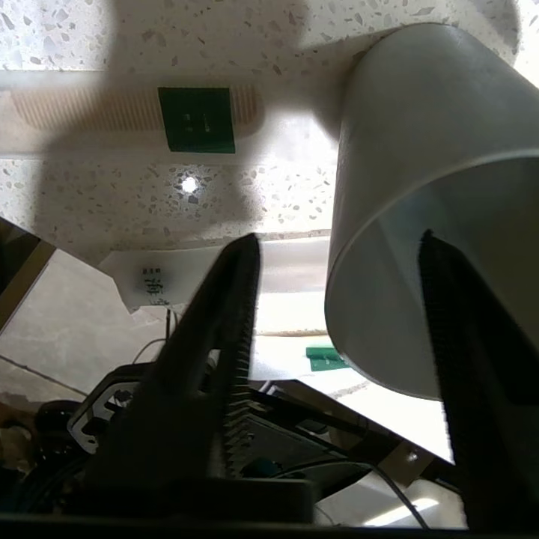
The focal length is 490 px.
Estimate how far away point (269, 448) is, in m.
0.43
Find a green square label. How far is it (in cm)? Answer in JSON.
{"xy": [196, 107], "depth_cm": 19.8}
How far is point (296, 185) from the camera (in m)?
0.22
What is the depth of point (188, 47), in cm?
18.6
